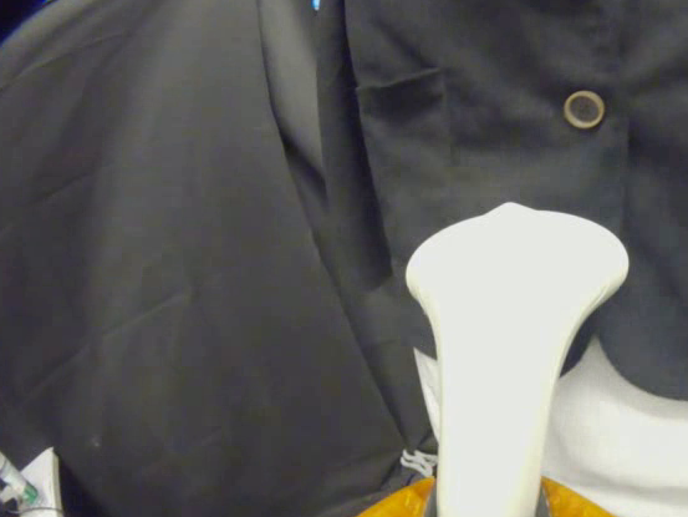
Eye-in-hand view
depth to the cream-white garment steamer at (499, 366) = 11.9 centimetres
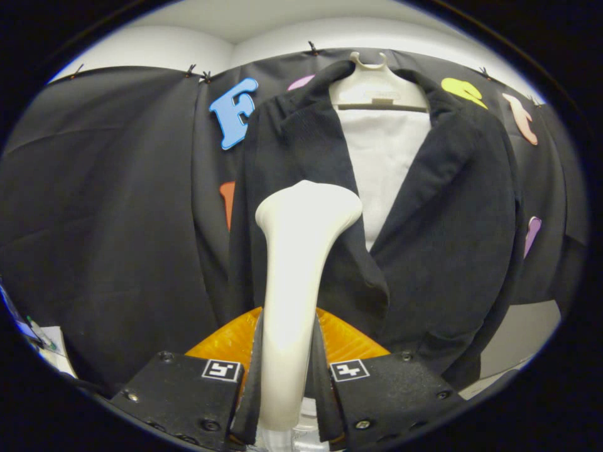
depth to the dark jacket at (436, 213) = 17.7 centimetres
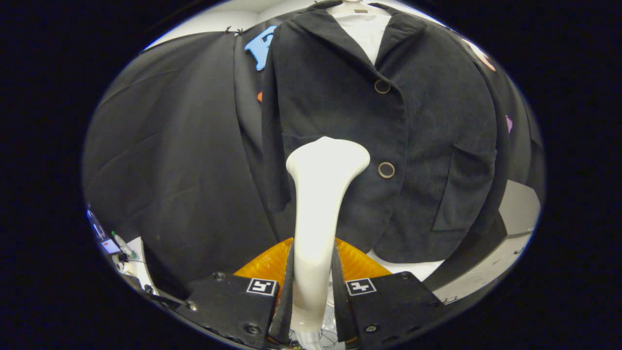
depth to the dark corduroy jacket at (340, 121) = 19.9 centimetres
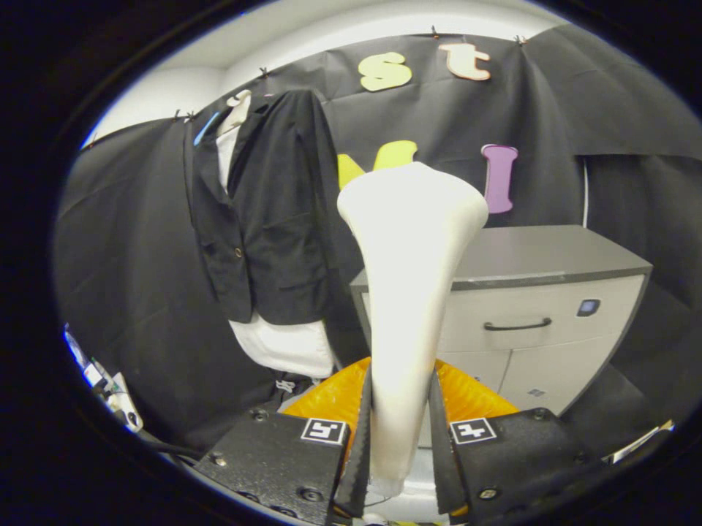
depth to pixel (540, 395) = 33.6 centimetres
